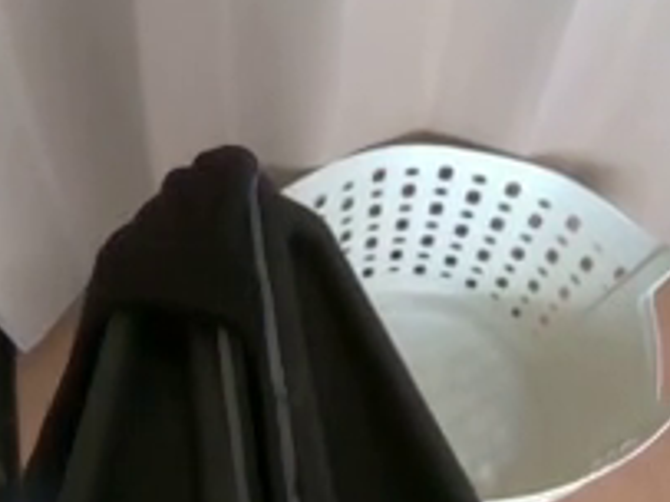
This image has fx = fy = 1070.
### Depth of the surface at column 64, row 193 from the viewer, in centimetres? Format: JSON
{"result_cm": 118.6}

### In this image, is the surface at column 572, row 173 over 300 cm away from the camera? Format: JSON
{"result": false}

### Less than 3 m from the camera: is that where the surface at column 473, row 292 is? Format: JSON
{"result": true}

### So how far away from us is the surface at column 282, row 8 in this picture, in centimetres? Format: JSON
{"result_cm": 91.3}

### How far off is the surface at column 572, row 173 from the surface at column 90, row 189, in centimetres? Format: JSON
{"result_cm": 52.6}

